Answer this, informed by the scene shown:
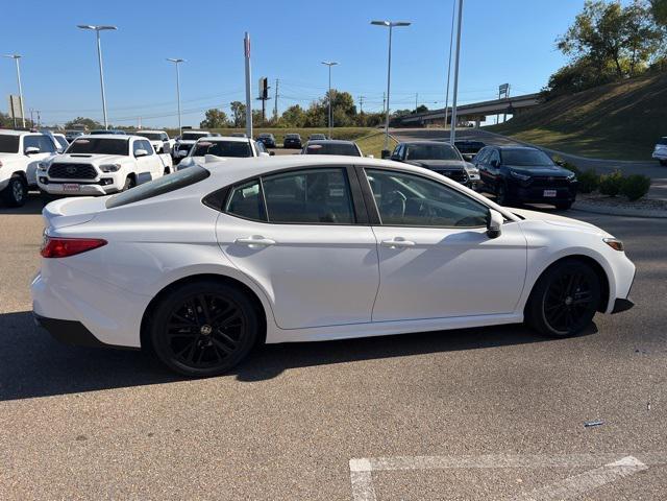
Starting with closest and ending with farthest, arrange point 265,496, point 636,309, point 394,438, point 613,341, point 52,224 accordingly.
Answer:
point 265,496, point 394,438, point 52,224, point 613,341, point 636,309

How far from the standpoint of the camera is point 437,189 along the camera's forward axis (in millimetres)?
4266

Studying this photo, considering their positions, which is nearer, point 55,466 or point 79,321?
point 55,466

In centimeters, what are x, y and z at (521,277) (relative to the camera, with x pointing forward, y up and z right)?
(434, -22, 152)

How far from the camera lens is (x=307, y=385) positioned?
3725 millimetres

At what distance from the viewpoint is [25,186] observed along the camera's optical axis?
12.6 meters

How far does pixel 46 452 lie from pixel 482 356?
306cm

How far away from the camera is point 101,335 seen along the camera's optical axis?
356 cm

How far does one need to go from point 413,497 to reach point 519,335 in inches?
97.8

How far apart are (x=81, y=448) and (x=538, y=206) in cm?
1388

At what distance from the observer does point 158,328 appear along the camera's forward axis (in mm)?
3602

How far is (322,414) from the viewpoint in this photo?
334 centimetres

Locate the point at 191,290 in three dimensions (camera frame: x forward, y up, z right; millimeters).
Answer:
(3604, -270, -958)

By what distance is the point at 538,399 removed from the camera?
3578 mm

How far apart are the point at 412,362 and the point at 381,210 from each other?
1192 mm

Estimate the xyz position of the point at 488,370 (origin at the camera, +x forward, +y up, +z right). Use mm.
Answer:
(4008, -894, 1159)

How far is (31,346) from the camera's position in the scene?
4.28 m

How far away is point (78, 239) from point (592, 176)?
50.9ft

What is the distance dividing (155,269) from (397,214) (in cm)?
182

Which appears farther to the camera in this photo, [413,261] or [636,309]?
[636,309]

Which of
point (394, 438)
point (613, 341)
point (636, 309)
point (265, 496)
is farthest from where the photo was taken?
point (636, 309)

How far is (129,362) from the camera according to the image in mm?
4043

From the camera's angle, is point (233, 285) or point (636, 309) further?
point (636, 309)
